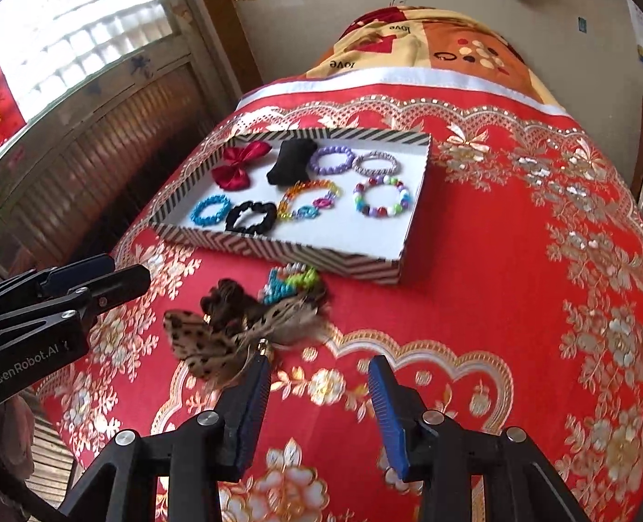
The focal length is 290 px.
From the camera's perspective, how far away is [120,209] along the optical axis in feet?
1.71

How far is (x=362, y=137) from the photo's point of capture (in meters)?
0.38

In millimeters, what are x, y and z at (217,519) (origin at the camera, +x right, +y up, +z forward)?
(-22, -54, 38)

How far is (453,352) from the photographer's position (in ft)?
0.63

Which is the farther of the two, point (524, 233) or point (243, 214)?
point (243, 214)

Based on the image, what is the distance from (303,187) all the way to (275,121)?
245 millimetres

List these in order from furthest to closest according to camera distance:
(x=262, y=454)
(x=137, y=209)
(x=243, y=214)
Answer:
(x=137, y=209)
(x=243, y=214)
(x=262, y=454)

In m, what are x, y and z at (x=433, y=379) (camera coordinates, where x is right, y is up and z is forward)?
(0.082, -0.084, 0.183)

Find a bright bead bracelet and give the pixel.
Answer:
(292, 282)

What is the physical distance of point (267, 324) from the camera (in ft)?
0.73

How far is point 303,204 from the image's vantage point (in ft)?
1.11

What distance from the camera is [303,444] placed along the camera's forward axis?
171 millimetres

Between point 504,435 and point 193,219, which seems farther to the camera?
point 193,219

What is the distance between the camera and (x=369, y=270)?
231 millimetres

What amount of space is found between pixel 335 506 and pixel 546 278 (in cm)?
26.4

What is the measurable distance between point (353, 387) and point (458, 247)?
16.4cm

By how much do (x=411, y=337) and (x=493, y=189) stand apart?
8.72 inches

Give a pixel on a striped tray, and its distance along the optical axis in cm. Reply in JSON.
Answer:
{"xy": [294, 252], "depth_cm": 25.4}

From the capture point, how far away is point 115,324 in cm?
28.9

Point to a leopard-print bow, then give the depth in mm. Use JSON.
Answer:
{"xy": [201, 345], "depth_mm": 199}
